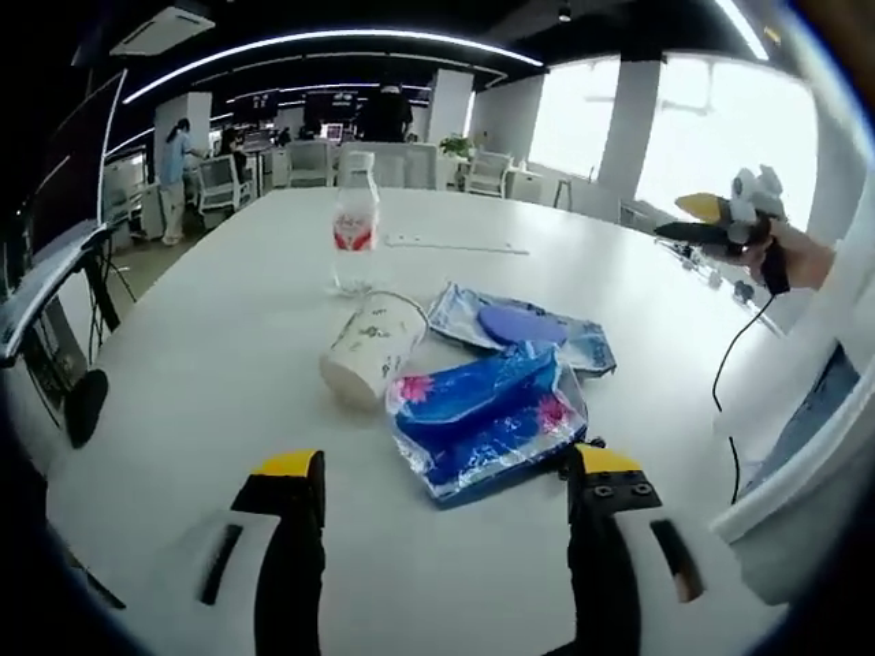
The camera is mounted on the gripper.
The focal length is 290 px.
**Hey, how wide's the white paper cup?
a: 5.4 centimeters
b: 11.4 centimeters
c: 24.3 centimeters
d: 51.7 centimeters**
a

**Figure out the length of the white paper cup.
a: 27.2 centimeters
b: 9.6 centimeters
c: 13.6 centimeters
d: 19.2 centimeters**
b

